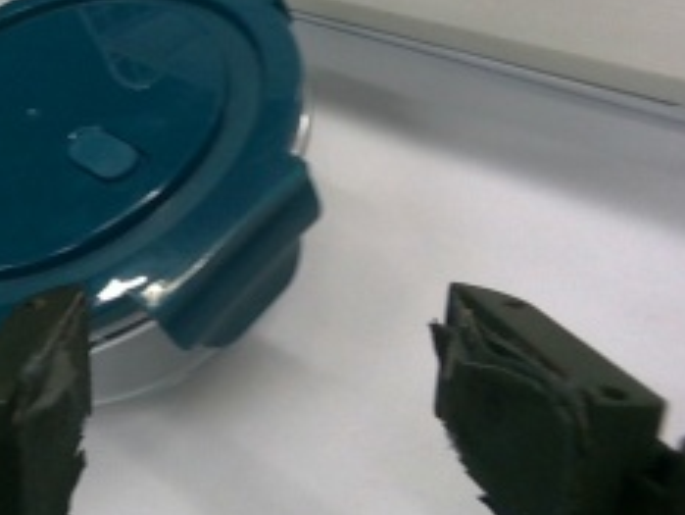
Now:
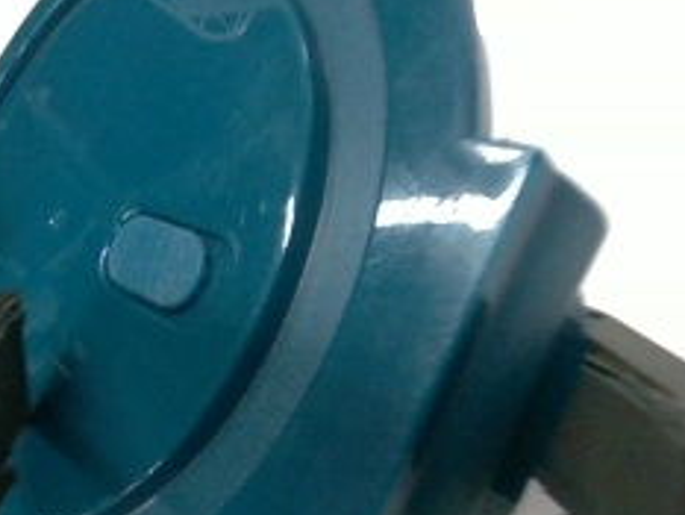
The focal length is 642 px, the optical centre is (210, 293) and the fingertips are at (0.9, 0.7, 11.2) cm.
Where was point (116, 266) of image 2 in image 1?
[74, 148]
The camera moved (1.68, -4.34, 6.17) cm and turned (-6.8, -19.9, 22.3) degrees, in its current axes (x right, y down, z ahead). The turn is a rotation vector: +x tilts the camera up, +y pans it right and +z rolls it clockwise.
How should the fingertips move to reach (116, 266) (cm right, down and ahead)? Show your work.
Match in image 1: (74, 148)
Lens distortion: small
Without the rotation = (74, 148) rotated by (6.8, 19.9, -22.3) degrees = (233, 92)
Disparity in y = 92 - 266 = -174 px
Pixels from centre = 92 - 293 = -201 px
Depth = (focal length * move down - pixels from centre * move ahead) / disparity = (642 * (-4.34) - (-201) * 6.17) / (-174) = (-2786.28 - (-1240.17)) / (-174) = -1546.11 / (-174) = 8.9 cm
Right of the camera = (x - centre x) * depth / focal length = (116 - 210) * 8.9 / 642 = -1.3 cm
Down from the camera = (y - centre y) * depth / focal length = (266 - 293) * 8.9 / 642 = -0.4 cm
Offset = (right, down, depth) - fingertips = (-1.3, -0.4, 8.9) - (0.9, 0.7, 11.2) = (-2.2, -1.1, -2.3) cm
Between the fingers? maybe
